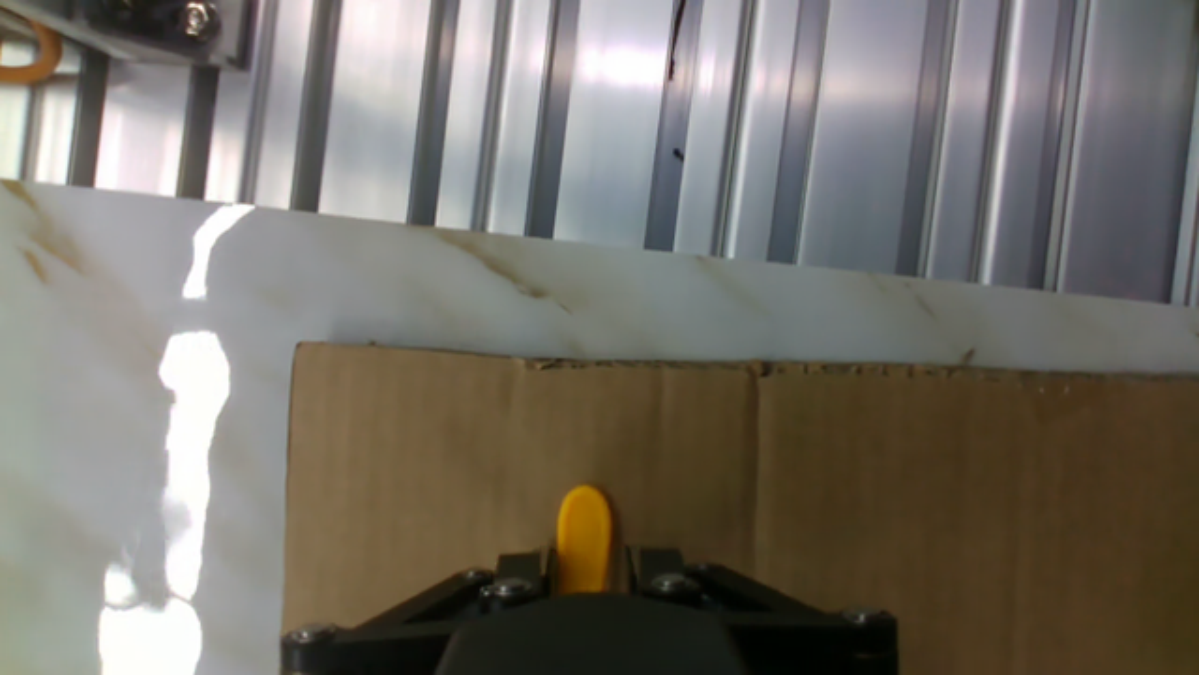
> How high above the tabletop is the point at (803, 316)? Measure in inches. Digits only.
0.0
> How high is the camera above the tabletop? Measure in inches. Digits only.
10.8
